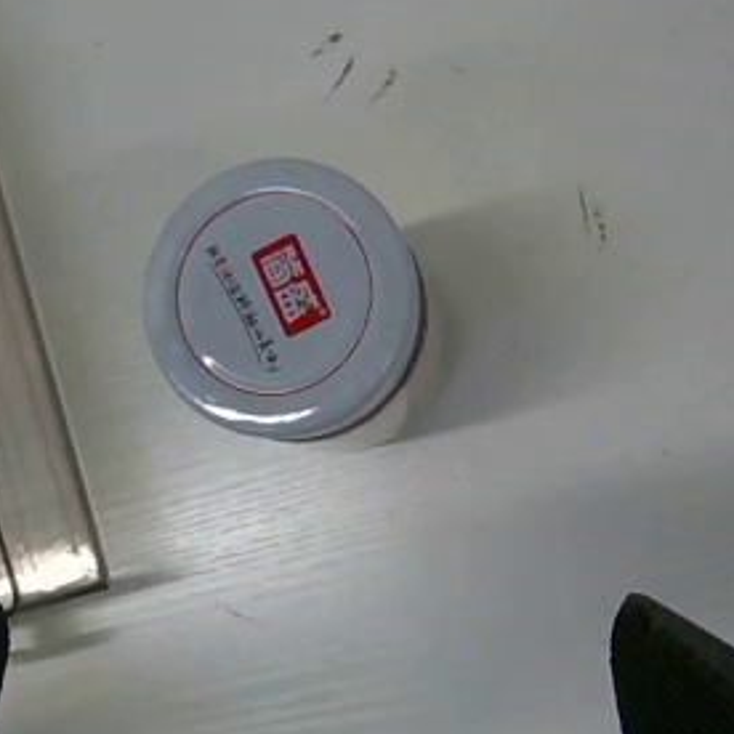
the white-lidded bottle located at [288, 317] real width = 62 mm
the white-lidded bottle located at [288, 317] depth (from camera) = 226 mm
